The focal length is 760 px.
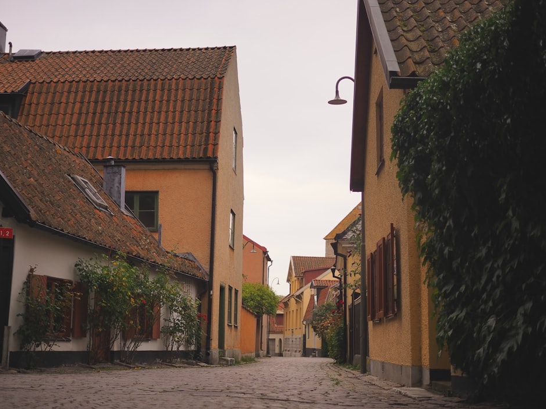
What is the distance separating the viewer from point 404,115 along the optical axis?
7864 mm

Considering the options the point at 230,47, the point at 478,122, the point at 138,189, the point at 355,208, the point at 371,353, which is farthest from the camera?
the point at 355,208

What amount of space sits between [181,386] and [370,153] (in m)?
7.24

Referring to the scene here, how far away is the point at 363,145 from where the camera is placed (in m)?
16.6

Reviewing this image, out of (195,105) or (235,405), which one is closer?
(235,405)

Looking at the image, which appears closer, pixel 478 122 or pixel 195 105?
pixel 478 122

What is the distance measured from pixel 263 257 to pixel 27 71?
27.3m

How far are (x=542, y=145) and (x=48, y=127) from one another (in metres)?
20.4

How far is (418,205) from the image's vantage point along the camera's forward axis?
7413 millimetres

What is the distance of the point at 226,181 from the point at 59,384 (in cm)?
1548

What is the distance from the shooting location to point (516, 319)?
5.79m

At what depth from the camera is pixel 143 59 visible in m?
27.1

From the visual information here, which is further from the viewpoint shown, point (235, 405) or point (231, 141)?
point (231, 141)

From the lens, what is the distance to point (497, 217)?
655 centimetres

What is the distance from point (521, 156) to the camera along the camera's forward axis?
5.92 metres

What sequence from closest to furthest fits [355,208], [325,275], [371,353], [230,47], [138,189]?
[371,353] → [138,189] → [230,47] → [355,208] → [325,275]

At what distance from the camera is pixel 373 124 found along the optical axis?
14.5 meters

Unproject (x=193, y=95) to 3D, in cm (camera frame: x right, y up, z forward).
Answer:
(-250, 345, 2390)

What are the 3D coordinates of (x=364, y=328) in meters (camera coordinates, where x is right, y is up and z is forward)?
(2.00, -2.70, 16.54)

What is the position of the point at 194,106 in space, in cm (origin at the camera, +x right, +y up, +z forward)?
(-245, 307, 2365)

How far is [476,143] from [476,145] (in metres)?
0.04

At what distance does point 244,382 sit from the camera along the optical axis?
11328 mm

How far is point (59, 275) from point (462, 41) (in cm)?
932
